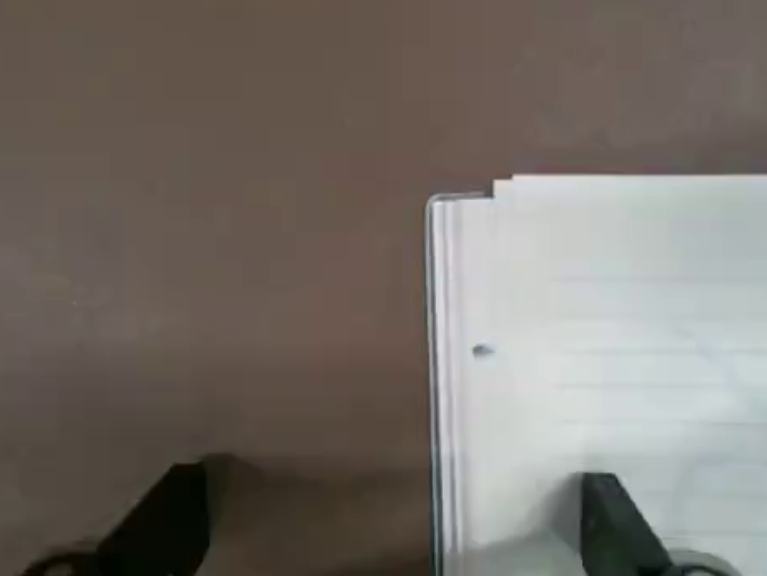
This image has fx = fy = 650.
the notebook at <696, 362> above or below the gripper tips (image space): above
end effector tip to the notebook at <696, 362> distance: 74 millimeters
